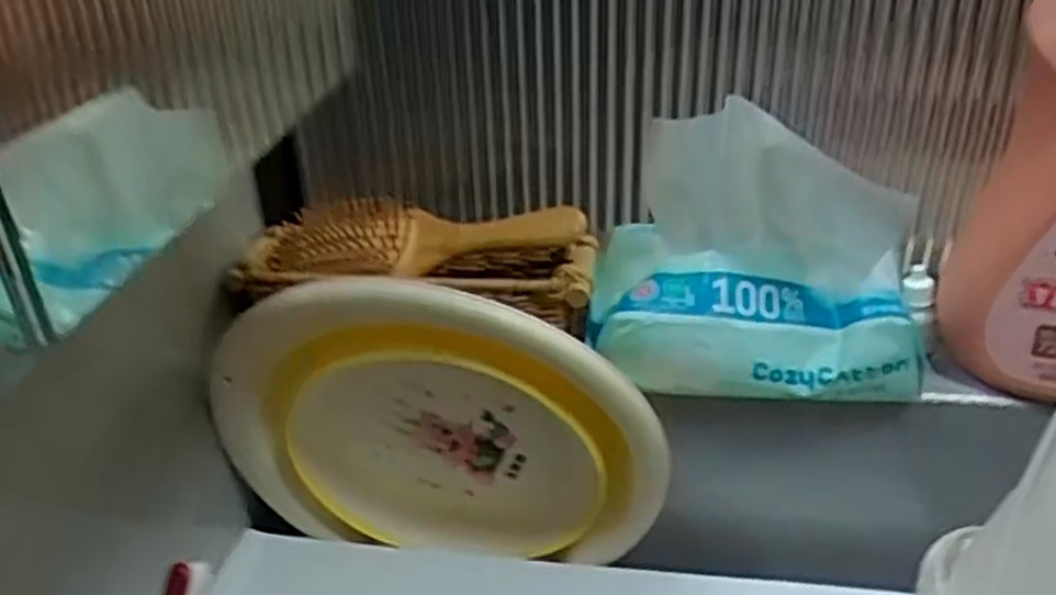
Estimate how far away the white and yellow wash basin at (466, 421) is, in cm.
55.9
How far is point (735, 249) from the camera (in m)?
0.482
